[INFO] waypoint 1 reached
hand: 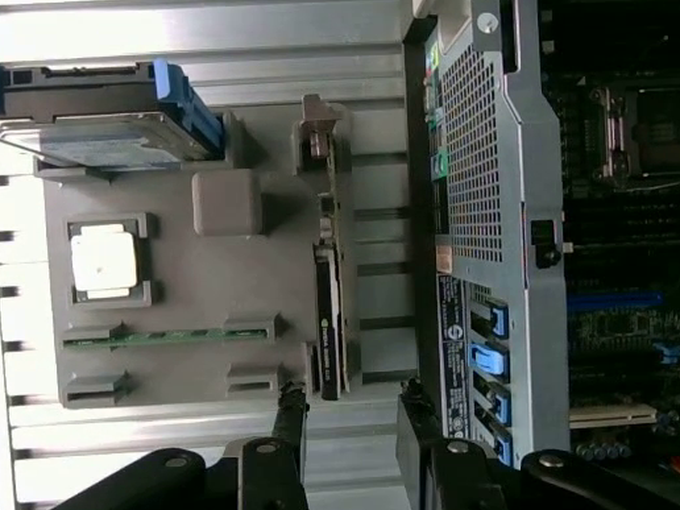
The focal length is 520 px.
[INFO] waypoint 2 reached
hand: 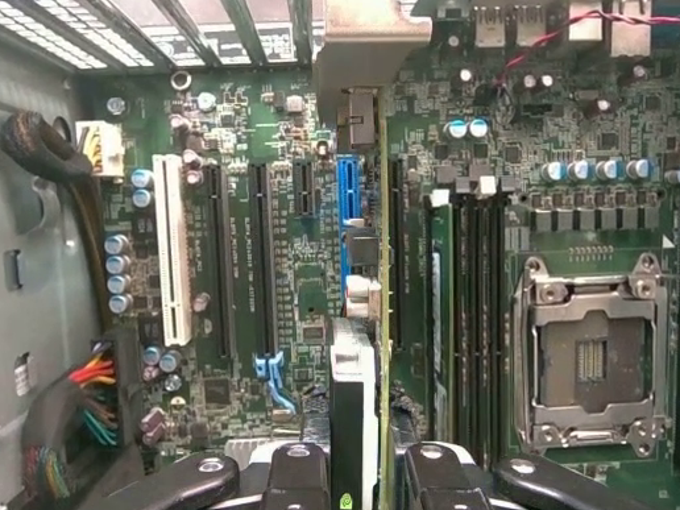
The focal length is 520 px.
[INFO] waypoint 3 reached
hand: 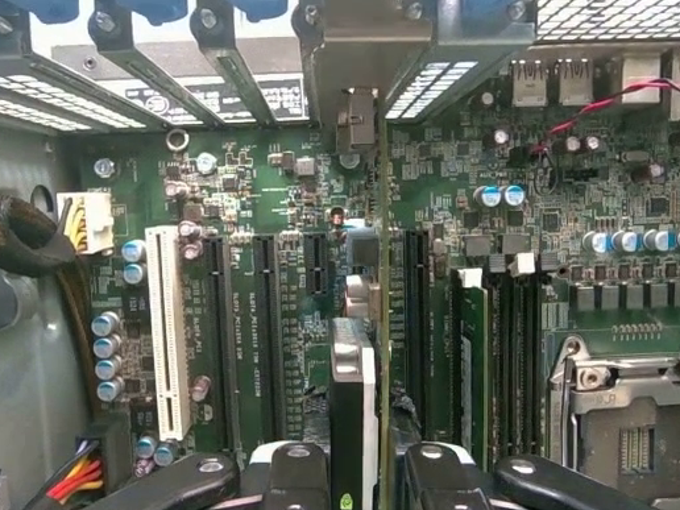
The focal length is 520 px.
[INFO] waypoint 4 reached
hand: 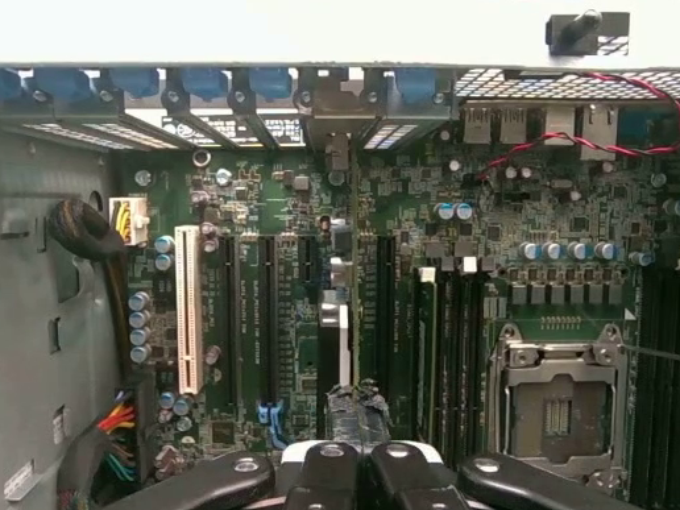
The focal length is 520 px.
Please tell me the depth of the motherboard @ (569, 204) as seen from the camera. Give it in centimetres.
about 27.5 centimetres

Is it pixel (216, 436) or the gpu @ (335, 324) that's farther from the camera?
pixel (216, 436)

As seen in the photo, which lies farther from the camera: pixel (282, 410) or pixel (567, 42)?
pixel (282, 410)

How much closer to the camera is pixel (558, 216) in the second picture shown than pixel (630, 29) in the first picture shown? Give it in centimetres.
11.9 centimetres

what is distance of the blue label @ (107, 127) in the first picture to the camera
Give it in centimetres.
about 23.0 centimetres

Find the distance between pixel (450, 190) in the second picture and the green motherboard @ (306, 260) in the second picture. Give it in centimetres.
about 7.3 centimetres

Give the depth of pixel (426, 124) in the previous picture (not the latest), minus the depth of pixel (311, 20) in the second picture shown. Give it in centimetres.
3.2 centimetres

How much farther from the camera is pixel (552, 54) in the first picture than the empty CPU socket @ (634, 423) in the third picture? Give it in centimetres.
13.3 centimetres

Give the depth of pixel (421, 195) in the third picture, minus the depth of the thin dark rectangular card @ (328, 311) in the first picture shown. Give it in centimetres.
-8.3 centimetres

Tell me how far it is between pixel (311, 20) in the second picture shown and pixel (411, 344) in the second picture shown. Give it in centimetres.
about 15.0 centimetres

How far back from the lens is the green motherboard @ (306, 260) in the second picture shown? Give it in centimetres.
about 24.6 centimetres

